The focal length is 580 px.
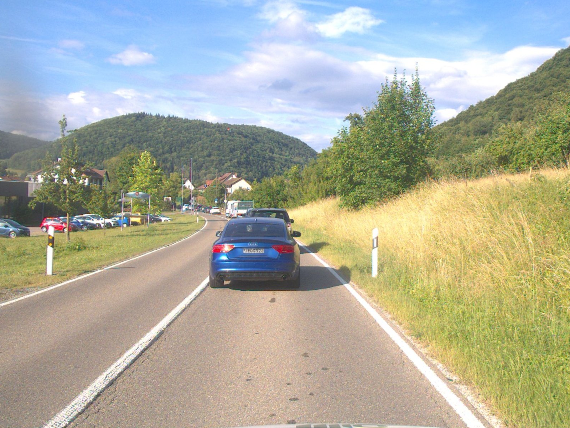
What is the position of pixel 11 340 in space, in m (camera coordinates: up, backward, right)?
(-1.41, -6.88, -3.19)

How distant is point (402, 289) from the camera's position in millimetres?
10695

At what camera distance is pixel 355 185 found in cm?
4335

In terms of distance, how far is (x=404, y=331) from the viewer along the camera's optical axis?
7.45 metres

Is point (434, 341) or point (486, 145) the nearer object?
point (434, 341)

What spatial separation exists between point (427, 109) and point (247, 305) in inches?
1084

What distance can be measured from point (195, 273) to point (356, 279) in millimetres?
4097

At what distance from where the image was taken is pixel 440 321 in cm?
694

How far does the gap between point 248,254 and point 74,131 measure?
27837 millimetres

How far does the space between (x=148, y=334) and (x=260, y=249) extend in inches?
152

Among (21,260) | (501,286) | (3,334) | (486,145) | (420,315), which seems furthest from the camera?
(486,145)

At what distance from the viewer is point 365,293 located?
11.1m

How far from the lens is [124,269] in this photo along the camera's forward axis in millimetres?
15048

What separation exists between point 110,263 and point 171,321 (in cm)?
912

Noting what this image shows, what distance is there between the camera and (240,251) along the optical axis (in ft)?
34.3

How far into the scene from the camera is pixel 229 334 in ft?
24.0

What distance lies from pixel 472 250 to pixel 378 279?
7.05 ft

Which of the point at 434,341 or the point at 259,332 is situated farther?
the point at 259,332

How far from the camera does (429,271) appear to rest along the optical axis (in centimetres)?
1091

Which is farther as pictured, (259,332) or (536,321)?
(259,332)

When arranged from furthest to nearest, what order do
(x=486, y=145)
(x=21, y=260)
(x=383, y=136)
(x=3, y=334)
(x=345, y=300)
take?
(x=486, y=145)
(x=383, y=136)
(x=21, y=260)
(x=345, y=300)
(x=3, y=334)

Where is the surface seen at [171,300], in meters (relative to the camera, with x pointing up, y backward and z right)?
(-1.45, -10.29, -2.00)

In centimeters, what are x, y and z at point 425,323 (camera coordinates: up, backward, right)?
(-140, -761, 188)
